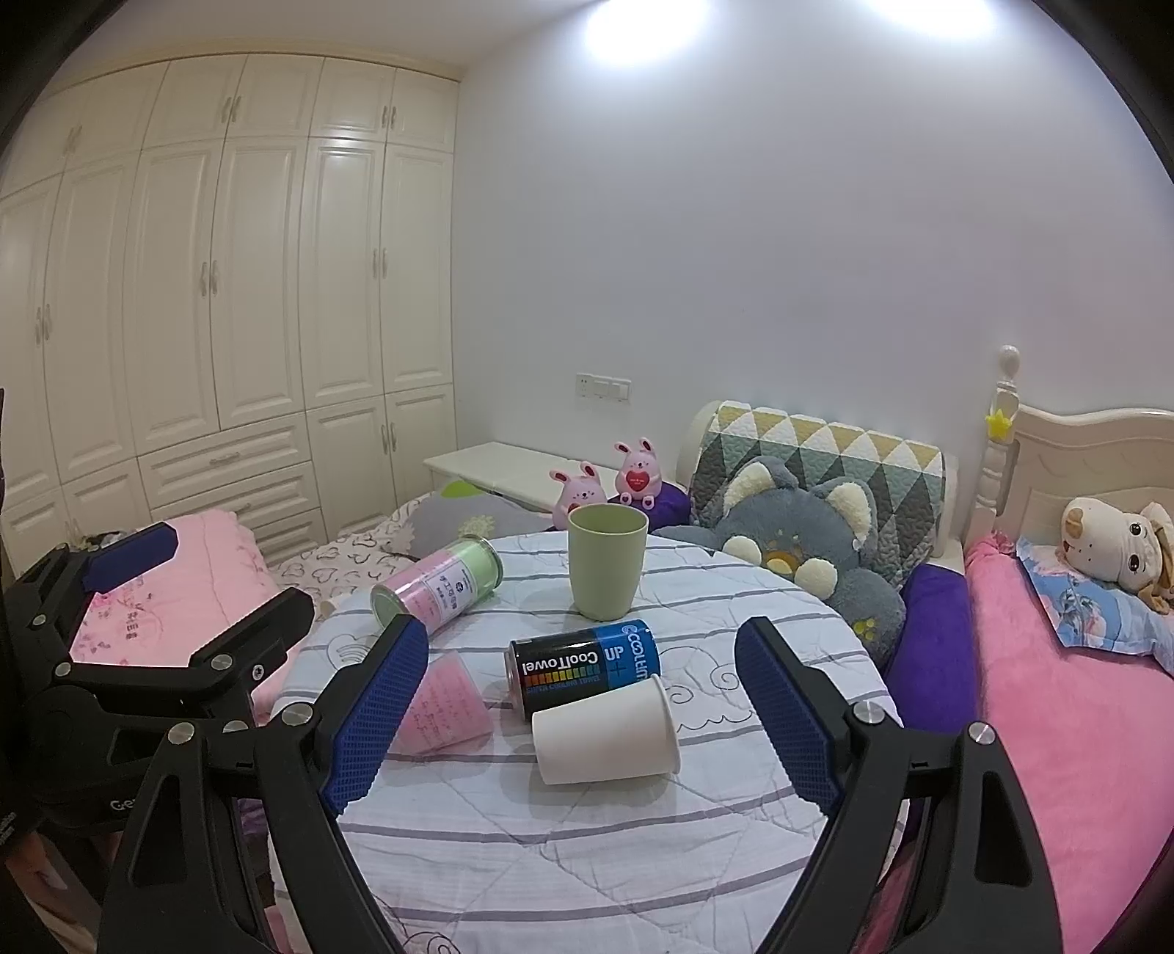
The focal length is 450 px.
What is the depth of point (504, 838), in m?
0.223
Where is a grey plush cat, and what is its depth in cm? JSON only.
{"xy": [817, 538], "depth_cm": 87.8}
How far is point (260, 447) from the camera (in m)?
1.532
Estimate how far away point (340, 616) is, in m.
0.431
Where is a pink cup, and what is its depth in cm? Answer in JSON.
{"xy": [446, 713], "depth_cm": 27.8}
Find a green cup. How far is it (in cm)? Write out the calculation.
Pixel: (613, 581)
Opposite edges: (569, 562), (643, 562)
Size in pixels = 643 − 569 = 74 px
Real size ≈ 7.2 cm
Depth = focal length × real size / size in pixels = 450 × 7.2 / 74 = 43.8 cm
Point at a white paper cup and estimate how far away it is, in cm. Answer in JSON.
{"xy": [617, 733], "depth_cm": 25.3}
